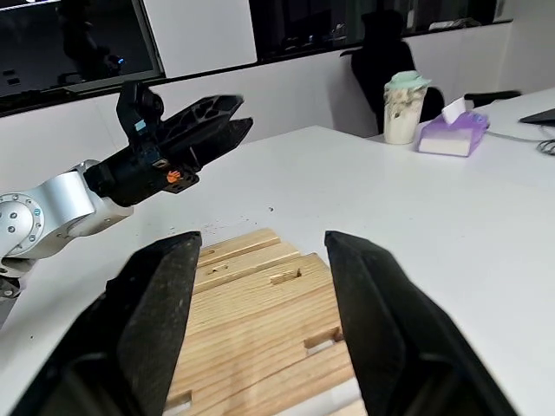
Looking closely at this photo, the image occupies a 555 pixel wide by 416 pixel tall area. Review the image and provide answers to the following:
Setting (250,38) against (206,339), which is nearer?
(206,339)

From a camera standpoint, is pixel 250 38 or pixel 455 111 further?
pixel 250 38

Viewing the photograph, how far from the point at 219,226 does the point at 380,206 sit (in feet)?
0.893

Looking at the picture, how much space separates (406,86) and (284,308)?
1.891 feet

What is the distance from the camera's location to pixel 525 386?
0.192 metres

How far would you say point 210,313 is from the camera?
271 millimetres

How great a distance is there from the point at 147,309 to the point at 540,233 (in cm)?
44.9

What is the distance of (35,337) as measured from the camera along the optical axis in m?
0.312

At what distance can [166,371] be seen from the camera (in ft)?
0.239

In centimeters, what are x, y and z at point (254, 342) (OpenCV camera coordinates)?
(-1.3, 10.8, 23.7)

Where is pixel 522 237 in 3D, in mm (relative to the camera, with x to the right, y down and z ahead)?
(312, 18, 323)

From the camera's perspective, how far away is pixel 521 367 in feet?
0.670

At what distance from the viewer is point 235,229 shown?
44.4 centimetres

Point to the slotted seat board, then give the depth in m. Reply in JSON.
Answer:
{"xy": [268, 339], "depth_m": 0.238}

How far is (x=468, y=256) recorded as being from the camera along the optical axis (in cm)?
31.1

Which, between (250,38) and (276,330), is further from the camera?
(250,38)

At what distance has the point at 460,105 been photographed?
55.7 cm

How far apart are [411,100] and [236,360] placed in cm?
63.8
